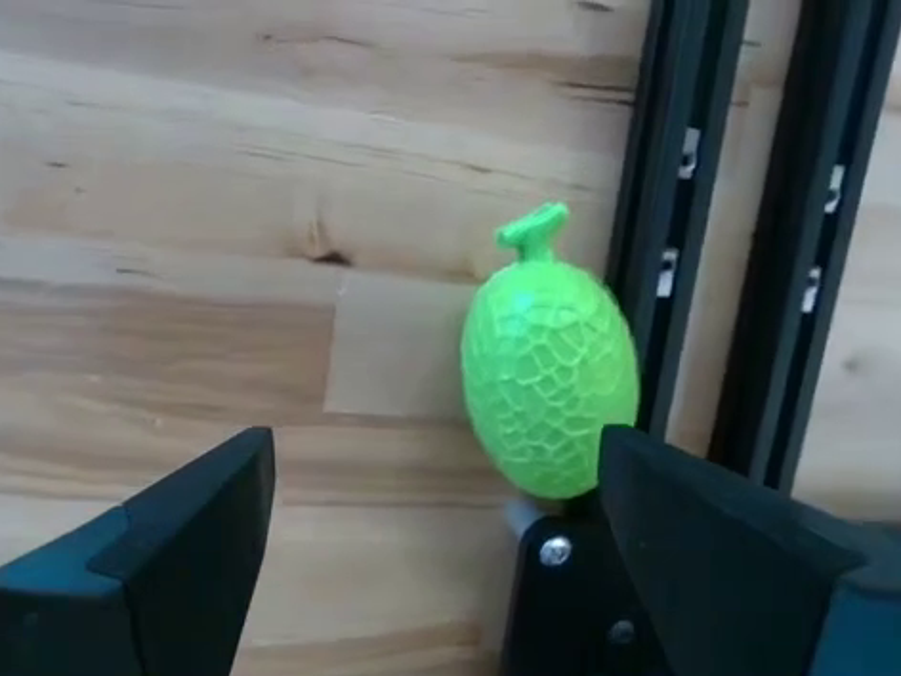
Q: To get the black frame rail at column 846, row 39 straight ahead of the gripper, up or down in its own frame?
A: It's up in the gripper's frame.
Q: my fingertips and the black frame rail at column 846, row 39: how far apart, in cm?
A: 19.7 cm.
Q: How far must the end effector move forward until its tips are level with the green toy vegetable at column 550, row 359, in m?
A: Still 0.052 m.
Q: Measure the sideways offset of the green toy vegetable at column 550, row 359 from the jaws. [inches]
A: 1.3 in to the right or so.
